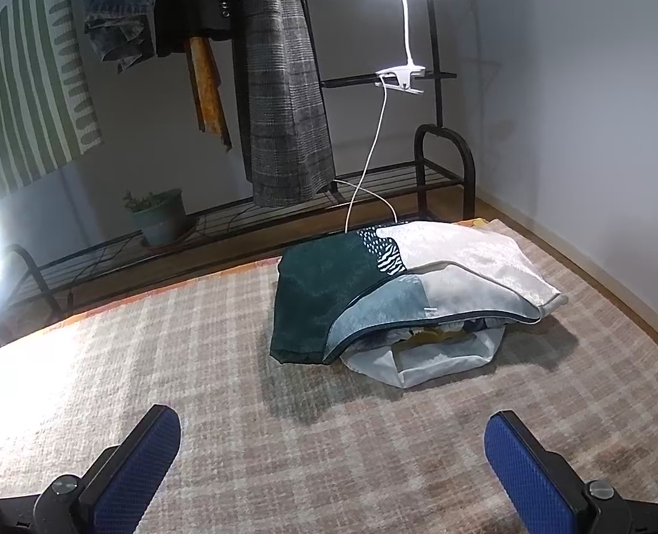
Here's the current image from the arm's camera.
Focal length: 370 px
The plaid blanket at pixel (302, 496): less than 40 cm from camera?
yes
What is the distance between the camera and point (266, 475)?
around 25.5 cm
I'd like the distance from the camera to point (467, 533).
around 19.0 cm
